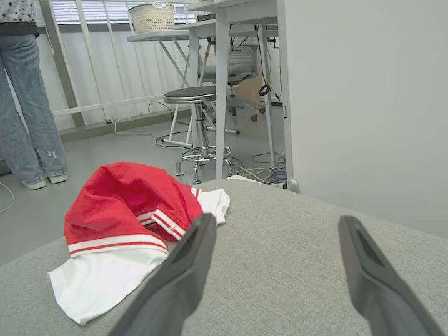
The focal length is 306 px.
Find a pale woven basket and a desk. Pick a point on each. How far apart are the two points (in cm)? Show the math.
Pale woven basket: pixel (151, 16), depth ≈ 188.0 cm
Desk: pixel (220, 21), depth ≈ 109.1 cm
Gap in the image plane ≈ 73.9 cm
Depth gap = 188.0 − 109.1 = 78.9 cm
Straight-line distance = √(gap in the image plane² + depth gap²) = √(73.9² + 78.9²) = 108.1 cm
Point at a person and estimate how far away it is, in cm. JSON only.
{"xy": [8, 65], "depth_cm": 153.7}
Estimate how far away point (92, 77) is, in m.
2.715
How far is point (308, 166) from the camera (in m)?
0.838
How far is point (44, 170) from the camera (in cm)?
180.7
